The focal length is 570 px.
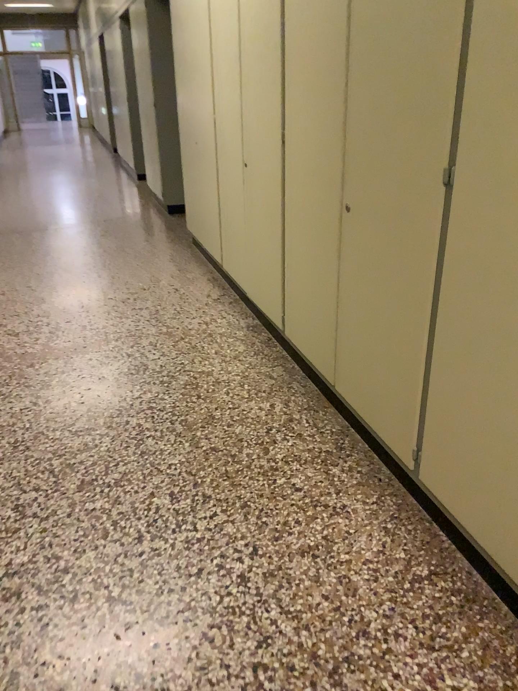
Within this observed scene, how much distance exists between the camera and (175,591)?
1.74 meters

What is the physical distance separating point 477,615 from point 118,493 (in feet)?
4.20

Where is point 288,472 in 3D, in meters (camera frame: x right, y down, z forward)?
(0.12, 0.53, 2.25)

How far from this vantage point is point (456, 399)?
1.67m

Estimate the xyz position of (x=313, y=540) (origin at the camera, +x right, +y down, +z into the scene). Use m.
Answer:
(0.18, 0.67, 1.91)

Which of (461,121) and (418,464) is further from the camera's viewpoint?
(418,464)

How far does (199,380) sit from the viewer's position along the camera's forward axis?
296 centimetres

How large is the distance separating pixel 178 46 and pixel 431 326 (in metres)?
4.02

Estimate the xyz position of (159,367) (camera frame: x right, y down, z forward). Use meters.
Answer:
(-0.54, 0.16, 3.11)

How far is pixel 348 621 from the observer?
163 centimetres

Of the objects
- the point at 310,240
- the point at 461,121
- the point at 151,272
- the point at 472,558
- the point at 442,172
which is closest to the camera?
the point at 461,121

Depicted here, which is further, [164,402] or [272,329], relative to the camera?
[272,329]

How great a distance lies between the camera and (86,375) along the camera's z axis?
9.99 ft

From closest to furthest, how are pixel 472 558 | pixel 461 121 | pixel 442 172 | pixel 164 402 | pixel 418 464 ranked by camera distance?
pixel 461 121
pixel 442 172
pixel 472 558
pixel 418 464
pixel 164 402

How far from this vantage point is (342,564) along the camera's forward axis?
71.4 inches

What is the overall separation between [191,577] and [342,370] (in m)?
1.07

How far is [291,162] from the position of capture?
263cm

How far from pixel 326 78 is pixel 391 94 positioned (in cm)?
52

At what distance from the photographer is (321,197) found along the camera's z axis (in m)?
2.40

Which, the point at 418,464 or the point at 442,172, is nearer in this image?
the point at 442,172

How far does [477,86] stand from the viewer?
4.58 feet

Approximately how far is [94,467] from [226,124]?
2270mm

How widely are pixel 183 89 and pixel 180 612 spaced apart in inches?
166
